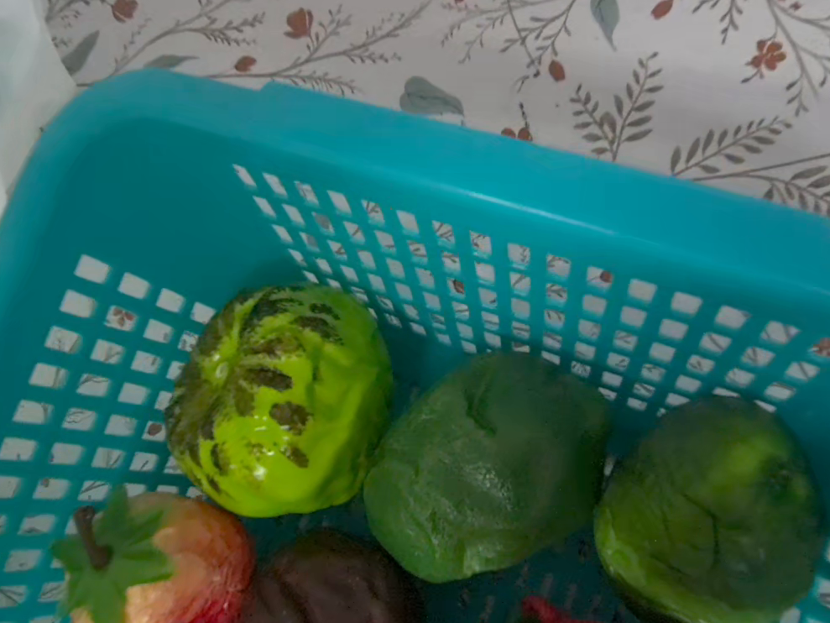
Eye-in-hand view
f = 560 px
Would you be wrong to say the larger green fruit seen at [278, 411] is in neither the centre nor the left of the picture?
yes
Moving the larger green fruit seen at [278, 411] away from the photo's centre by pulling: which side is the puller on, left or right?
left
